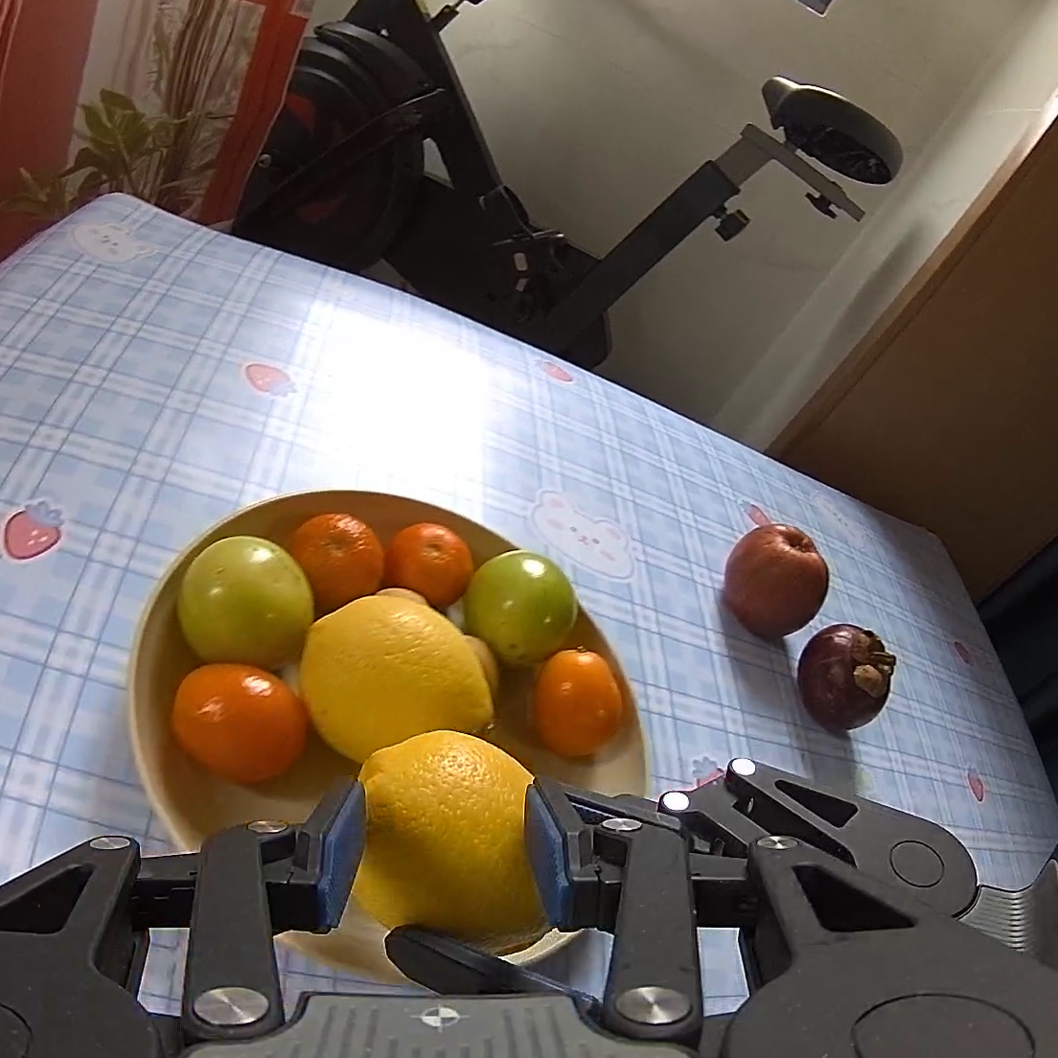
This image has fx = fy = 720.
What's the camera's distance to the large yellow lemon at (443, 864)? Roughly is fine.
13 centimetres
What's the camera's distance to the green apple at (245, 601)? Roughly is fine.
21 centimetres
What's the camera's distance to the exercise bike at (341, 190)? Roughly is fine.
90 centimetres
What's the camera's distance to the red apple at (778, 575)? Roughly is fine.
34 centimetres
